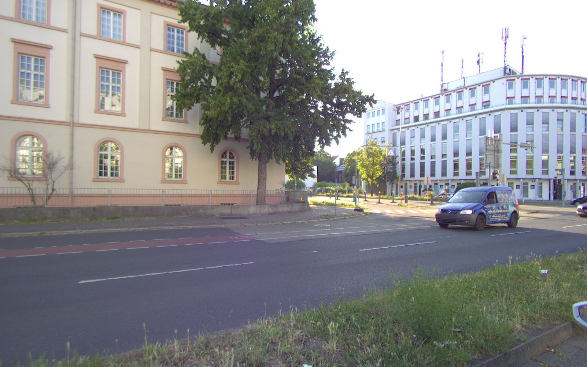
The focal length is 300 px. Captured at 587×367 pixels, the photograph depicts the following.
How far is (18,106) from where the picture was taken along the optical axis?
15588 mm

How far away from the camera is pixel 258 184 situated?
1907 cm

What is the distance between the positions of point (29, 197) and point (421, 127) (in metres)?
66.7

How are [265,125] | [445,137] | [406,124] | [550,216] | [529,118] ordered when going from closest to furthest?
1. [265,125]
2. [550,216]
3. [529,118]
4. [445,137]
5. [406,124]

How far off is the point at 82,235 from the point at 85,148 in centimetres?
920

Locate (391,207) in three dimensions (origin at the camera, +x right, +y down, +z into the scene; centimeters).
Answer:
(892, 196, 2792)

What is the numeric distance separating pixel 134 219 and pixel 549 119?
65084 millimetres

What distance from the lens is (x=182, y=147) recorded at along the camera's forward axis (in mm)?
19401

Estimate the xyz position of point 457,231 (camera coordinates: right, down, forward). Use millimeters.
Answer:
(5872, 1598, 10909)

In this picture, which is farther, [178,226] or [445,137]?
[445,137]

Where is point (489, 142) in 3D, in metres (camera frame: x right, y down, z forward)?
(16.77, -3.58, 26.13)

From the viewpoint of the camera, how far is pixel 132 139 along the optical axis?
59.3 feet

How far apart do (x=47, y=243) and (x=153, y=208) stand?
658 centimetres

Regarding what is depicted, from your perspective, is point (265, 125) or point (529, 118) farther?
point (529, 118)

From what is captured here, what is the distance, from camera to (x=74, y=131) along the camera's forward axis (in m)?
16.7

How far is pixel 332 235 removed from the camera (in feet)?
33.2

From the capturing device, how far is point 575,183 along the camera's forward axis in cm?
5251

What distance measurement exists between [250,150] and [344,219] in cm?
709

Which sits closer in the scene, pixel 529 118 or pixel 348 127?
pixel 348 127

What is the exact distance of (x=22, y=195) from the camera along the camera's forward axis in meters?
15.6

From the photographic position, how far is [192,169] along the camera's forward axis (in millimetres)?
19747

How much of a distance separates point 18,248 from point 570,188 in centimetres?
7303

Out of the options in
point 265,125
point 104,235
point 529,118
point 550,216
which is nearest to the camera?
point 104,235
